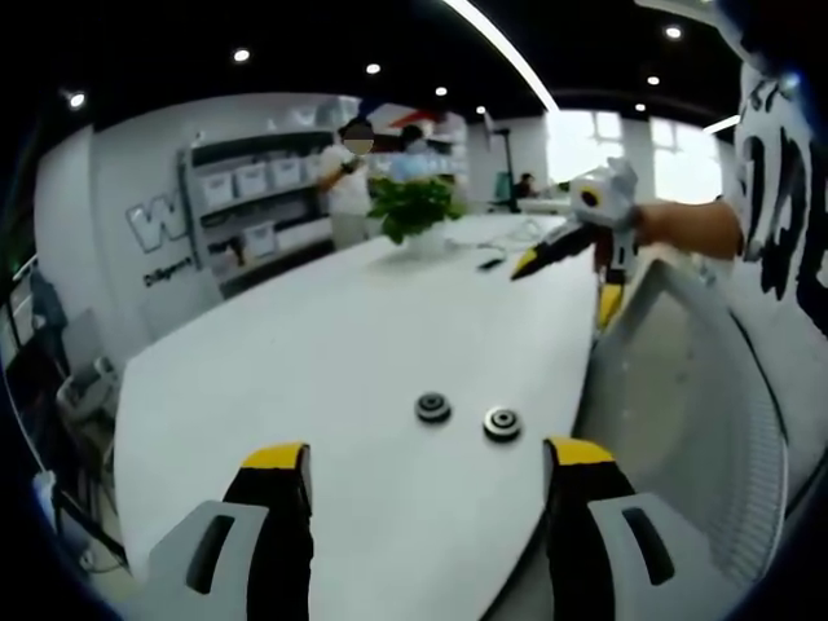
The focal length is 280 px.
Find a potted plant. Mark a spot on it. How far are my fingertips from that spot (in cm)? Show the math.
Where the fingertips would meet: pixel (430, 446), depth ≈ 11.6 cm
Potted plant: pixel (409, 207), depth ≈ 88.8 cm
Ahead = object depth − fingertip depth = 88.8 − 11.6 = 77.2 cm
Right of the fingertips ≈ -5.0 cm
Down from the fingertips ≈ -43.5 cm
Total distance = √(ahead² + right² + down²) = √(77.2² + (-5.0)² + (-43.5)²) = 88.8 cm
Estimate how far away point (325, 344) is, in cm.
51.8
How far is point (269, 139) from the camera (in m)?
1.774
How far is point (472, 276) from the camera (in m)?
0.758
